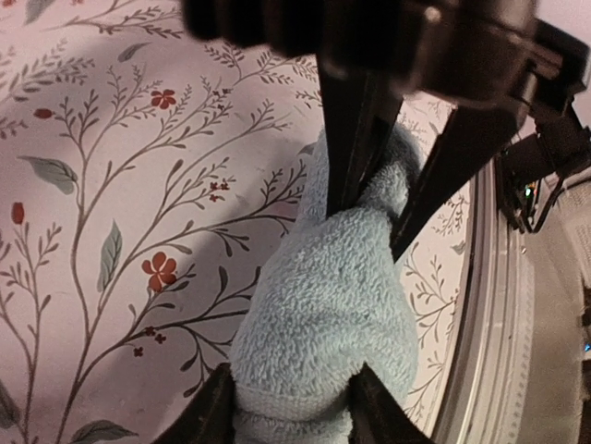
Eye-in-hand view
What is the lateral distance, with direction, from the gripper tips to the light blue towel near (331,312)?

right by 1.1 cm

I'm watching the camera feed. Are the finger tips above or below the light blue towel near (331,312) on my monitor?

below

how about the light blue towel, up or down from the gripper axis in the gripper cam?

up

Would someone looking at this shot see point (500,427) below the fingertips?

yes

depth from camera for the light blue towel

8.6 cm

